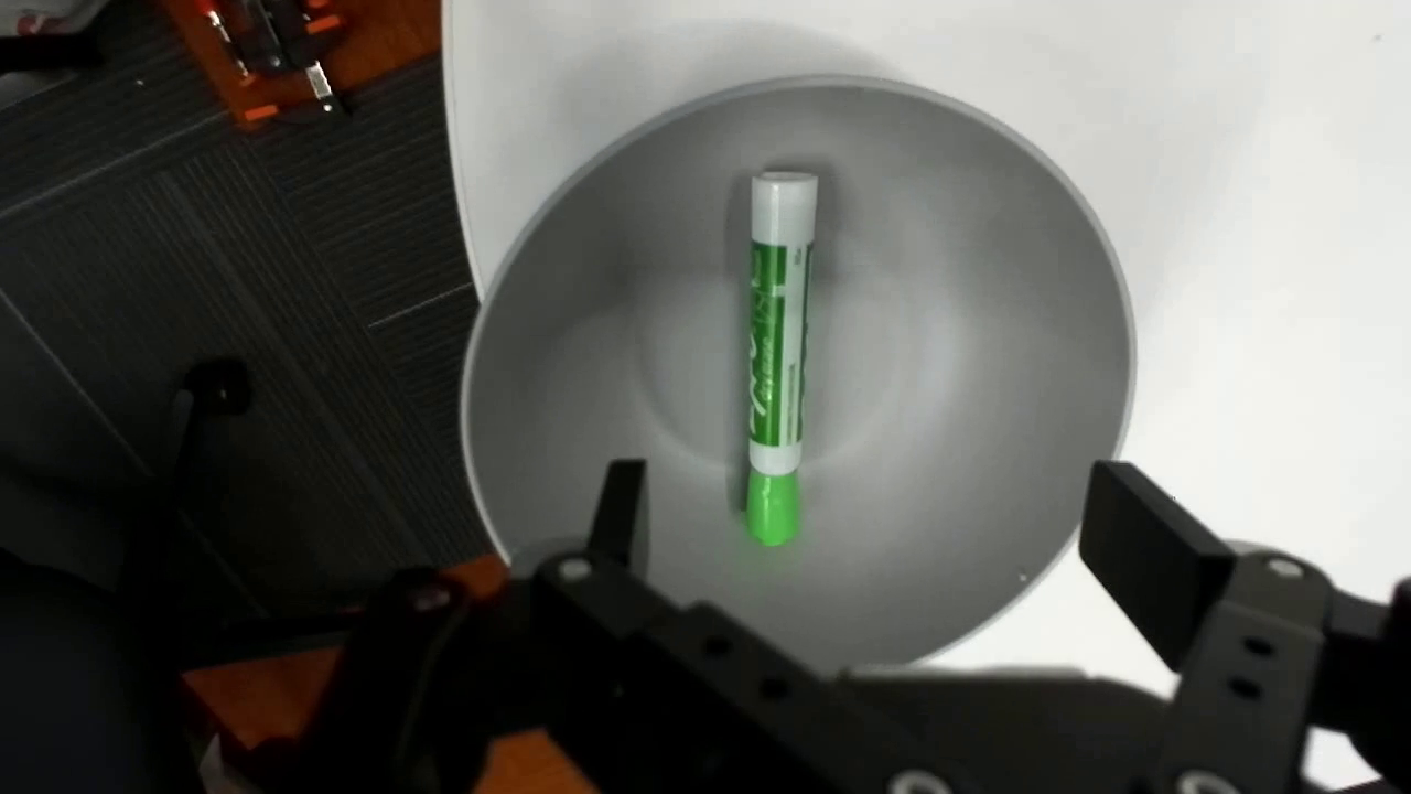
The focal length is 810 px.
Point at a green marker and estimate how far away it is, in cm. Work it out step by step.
Position in the image: (781, 342)
Endpoints: (748, 358), (803, 360)
Apparent size = √((803 − 748)² + (360 − 358)²) = 55 px
True size ≈ 1.6 cm
Distance = focal length × true size ÷ apparent size = 810 × 1.6 ÷ 55 = 23.6 cm
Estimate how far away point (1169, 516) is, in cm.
13.3
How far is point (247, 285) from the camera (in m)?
0.972
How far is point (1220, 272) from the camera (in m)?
0.272
